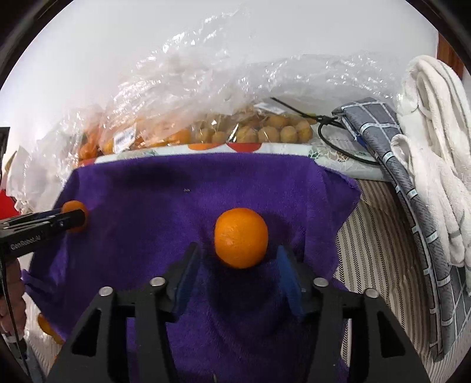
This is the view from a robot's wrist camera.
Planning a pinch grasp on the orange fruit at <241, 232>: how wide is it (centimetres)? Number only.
3.5
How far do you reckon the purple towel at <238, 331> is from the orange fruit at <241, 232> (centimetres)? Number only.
7.0
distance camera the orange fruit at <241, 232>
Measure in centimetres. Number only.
10.9
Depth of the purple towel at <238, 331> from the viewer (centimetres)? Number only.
9.9
